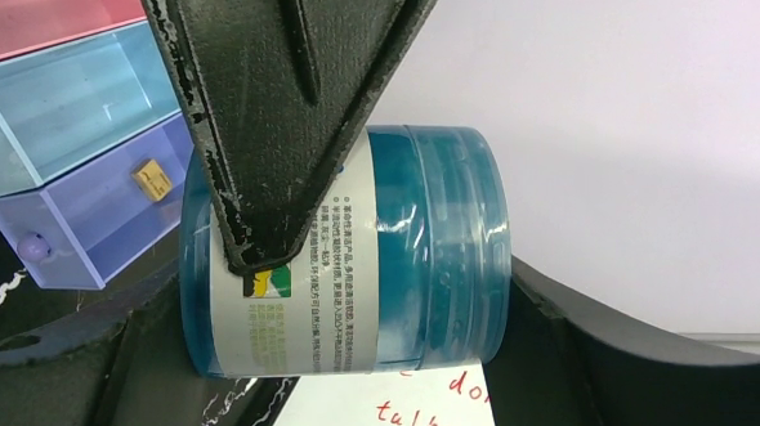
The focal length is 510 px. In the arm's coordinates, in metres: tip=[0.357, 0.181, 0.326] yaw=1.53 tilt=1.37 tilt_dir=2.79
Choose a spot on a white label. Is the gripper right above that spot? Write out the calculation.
White label: pixel (303, 317)
Going straight down, the gripper lands: left of the image
Error right in the image ≈ -0.041 m, ignoring height (the point only appears right of the landing spot because of the viewpoint)
Error up in the image ≈ -0.024 m
Image right, in the arm's axes = (cos(yaw), sin(yaw)) = (cos(1.53), sin(1.53)) = (0.041, 0.999)
Image up, in the arm's axes = (-sin(yaw), cos(yaw)) = (-0.999, 0.041)
Move = error right × image right + error up × image up = -0.041 × (0.041, 0.999) + (-0.024) × (-0.999, 0.041) = (0.022, -0.042) m
Goal = tip + move = (0.357, 0.181) + (0.022, -0.042) = (0.379, 0.139) m
Distance to move = √(0.022² + (-0.042)²) = 0.047 m
Lined up (within 0.02 m)? 0.047 ≥ 0.02, so no
